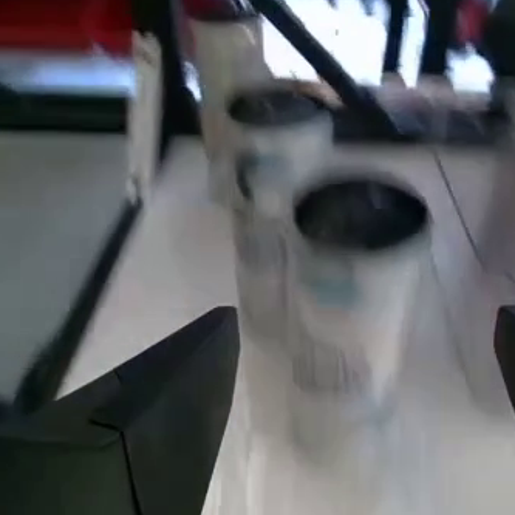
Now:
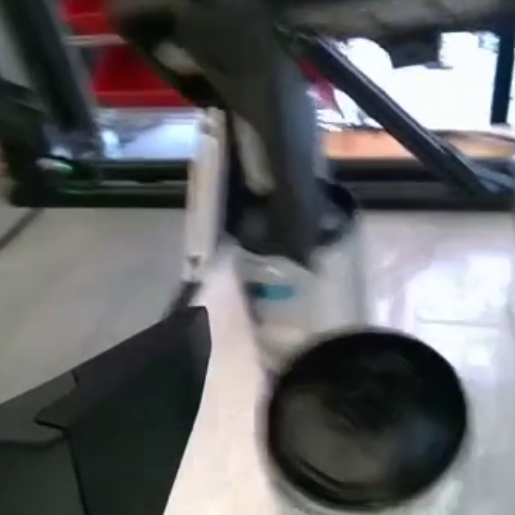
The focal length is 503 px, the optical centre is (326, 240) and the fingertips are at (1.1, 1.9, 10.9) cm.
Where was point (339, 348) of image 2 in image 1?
[346, 188]
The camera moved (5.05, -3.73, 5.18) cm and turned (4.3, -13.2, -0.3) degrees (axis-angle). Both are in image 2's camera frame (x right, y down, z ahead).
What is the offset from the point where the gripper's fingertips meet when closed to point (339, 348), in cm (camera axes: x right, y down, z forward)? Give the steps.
Match in image 1: (346, 188)
Lens distortion: small
Without the rotation = (346, 188) rotated by (-4.3, 13.2, 0.3) degrees = (465, 225)
Parallax in x = 465 - 339 = 126 px
Pixels from centre = 465 - 326 = 139 px
Depth = (focal length * move right - pixels from centre * move ahead) / parallax = (503 * 5.05 - 139 * 5.18) / 126 = (2540.15 - 720.02) / 126 = 1820.13 / 126 = 14.4 cm
Right of the camera = (x - centre x) * depth / focal length = (339 - 326) * 14.4 / 503 = 0.4 cm
Down from the camera = (y - centre y) * depth / focal length = (348 - 240) * 14.4 / 503 = 3.1 cm
From the fingertips = (right, down, depth) - fingertips = (0.4, 3.1, 14.4) - (1.1, 1.9, 10.9) = (-0.7, 1.2, 3.5) cm
Between the fingers? no
